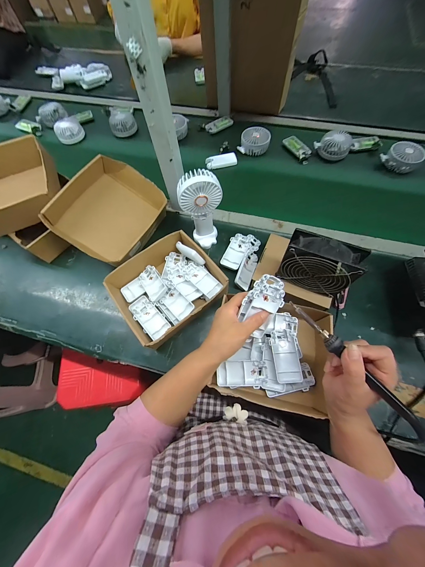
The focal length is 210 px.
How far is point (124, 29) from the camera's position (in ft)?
0.906

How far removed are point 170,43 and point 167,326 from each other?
1.199m

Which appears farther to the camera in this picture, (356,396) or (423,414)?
(423,414)

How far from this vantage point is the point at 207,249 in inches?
21.00

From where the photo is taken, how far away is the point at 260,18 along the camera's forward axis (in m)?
0.552

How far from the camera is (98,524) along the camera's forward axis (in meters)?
0.164

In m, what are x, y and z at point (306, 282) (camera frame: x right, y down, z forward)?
(0.183, -0.002, 0.407)

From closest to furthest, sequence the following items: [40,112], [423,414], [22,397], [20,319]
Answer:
[423,414]
[20,319]
[40,112]
[22,397]

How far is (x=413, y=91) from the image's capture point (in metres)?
1.036

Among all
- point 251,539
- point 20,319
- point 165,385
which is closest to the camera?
point 251,539

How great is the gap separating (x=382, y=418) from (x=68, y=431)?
132.7cm

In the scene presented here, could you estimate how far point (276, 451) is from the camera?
273 millimetres

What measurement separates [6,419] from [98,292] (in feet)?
3.522

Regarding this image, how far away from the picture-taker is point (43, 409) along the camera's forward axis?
105.7 centimetres

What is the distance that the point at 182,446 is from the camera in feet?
0.879

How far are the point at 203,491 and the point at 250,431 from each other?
123 millimetres

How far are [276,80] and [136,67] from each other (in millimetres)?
554

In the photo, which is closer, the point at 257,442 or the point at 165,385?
the point at 257,442

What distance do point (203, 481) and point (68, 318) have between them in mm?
441

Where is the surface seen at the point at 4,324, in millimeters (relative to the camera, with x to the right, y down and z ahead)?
(-487, 97, 489)

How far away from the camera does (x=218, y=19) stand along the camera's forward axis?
22.13 inches

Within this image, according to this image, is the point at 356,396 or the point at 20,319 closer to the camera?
the point at 356,396

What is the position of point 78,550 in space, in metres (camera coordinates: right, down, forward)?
(-0.094, 0.187, 0.147)
